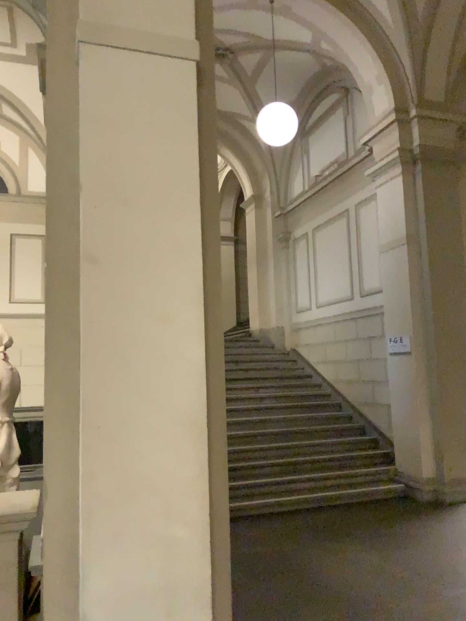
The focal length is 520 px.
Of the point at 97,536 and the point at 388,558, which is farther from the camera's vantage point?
the point at 388,558

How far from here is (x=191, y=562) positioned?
2.24 meters

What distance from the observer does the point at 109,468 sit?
7.17ft

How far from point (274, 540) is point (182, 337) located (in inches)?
122

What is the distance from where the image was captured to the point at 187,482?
89.2 inches

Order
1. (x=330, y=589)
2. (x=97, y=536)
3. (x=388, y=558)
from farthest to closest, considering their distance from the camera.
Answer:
(x=388, y=558) > (x=330, y=589) > (x=97, y=536)

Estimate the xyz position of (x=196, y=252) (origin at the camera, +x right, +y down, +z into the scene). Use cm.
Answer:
(-17, -26, 240)

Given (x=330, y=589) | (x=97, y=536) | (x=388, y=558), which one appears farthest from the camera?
(x=388, y=558)

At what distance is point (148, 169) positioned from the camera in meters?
2.39

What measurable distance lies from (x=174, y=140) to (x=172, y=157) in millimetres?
85

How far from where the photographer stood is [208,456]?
2408mm

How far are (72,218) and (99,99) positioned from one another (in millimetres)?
557

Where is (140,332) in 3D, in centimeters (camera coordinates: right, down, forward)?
(-42, 11, 230)

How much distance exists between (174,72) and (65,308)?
4.07ft

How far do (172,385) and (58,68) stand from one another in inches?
62.4

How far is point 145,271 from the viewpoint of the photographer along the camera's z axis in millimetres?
2336

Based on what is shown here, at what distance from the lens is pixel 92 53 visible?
237 cm

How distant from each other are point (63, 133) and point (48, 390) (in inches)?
47.3

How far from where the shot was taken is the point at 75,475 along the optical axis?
2268 millimetres

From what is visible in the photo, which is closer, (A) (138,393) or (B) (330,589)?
(A) (138,393)

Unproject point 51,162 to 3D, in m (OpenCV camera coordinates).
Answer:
(-0.88, -0.70, 2.46)

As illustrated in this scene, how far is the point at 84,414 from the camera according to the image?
2.18 meters
